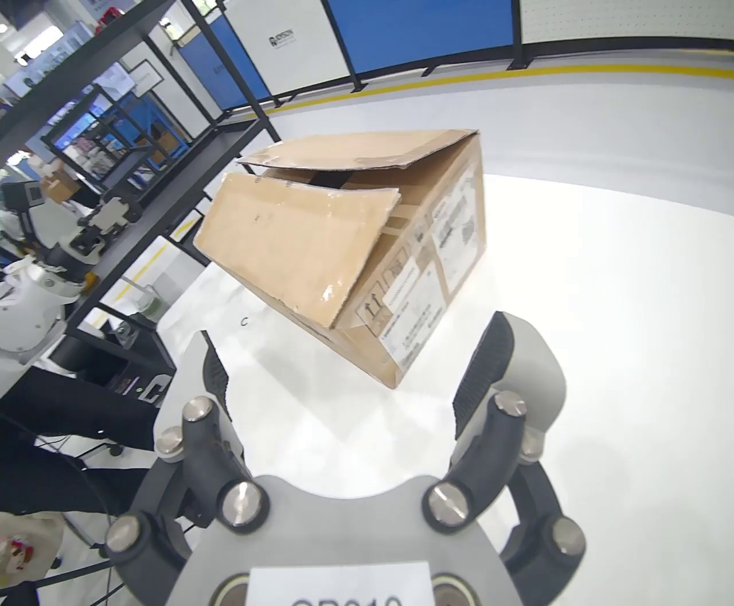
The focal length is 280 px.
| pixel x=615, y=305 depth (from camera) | 0.27 m |
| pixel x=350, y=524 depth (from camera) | 0.05 m |
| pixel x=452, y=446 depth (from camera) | 0.28 m |
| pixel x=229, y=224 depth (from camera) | 0.34 m |
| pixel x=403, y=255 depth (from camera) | 0.24 m |
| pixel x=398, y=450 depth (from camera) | 0.30 m |
